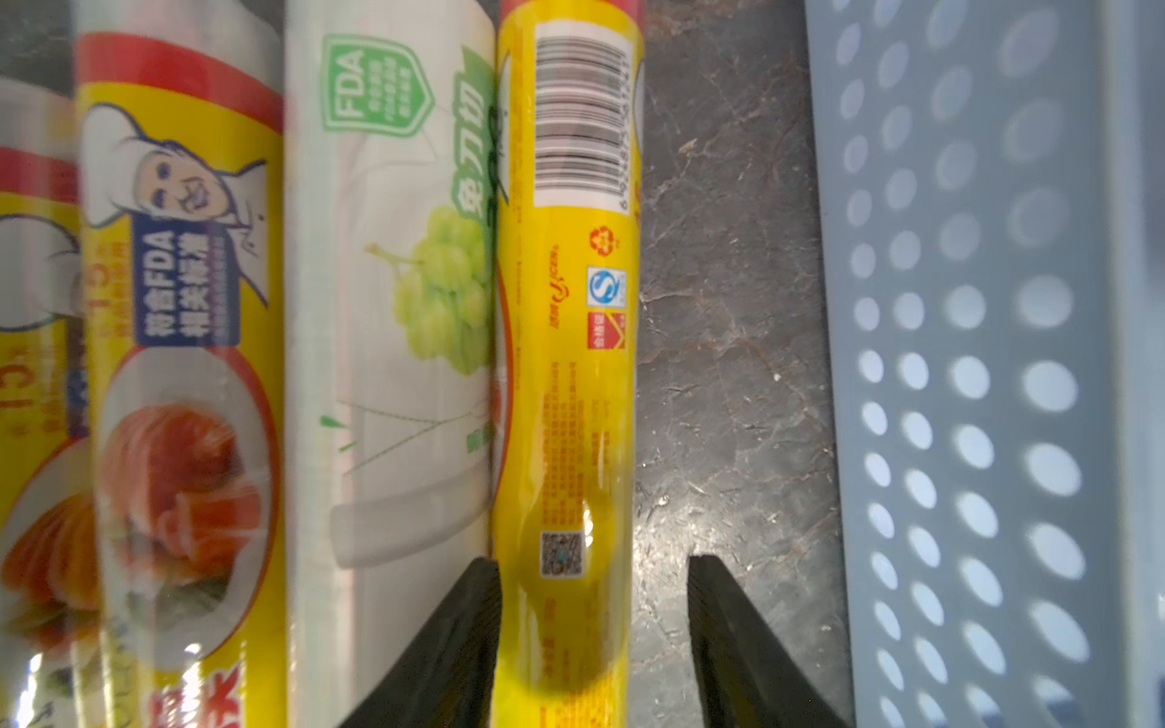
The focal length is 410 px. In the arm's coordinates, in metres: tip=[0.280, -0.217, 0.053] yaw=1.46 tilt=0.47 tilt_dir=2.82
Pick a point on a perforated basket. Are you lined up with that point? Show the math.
Perforated basket: pixel (989, 114)
Spot straight below the gripper: (584, 572)
Offset right in the image ≈ 0.084 m
Offset up in the image ≈ 0.098 m
Image right, in the arm's axes = (cos(yaw), sin(yaw)) = (cos(1.46), sin(1.46)) = (0.111, 0.994)
Image up, in the arm's axes = (-sin(yaw), cos(yaw)) = (-0.994, 0.111)
Move = offset right × image right + offset up × image up = 0.084 × (0.111, 0.994) + 0.098 × (-0.994, 0.111) = (-0.088, 0.094) m
New position = tip + move = (0.280, -0.217) + (-0.088, 0.094) = (0.192, -0.123) m
Length of the move = √((-0.088)² + 0.094²) = 0.129 m
Lined up (within 0.02 m)? 0.129 ≥ 0.02, so no
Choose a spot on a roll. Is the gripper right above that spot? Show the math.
Roll: pixel (390, 67)
Spot straight below the gripper: (584, 572)
Offset right in the image ≈ -0.042 m
Offset up in the image ≈ 0.107 m
Image right, in the arm's axes = (cos(yaw), sin(yaw)) = (cos(1.46), sin(1.46)) = (0.111, 0.994)
Image up, in the arm's axes = (-sin(yaw), cos(yaw)) = (-0.994, 0.111)
Move = offset right × image right + offset up × image up = -0.042 × (0.111, 0.994) + 0.107 × (-0.994, 0.111) = (-0.111, -0.030) m
New position = tip + move = (0.280, -0.217) + (-0.111, -0.030) = (0.169, -0.247) m
Length of the move = √((-0.111)² + (-0.030)²) = 0.115 m
Lined up (within 0.02 m)? 0.115 ≥ 0.02, so no
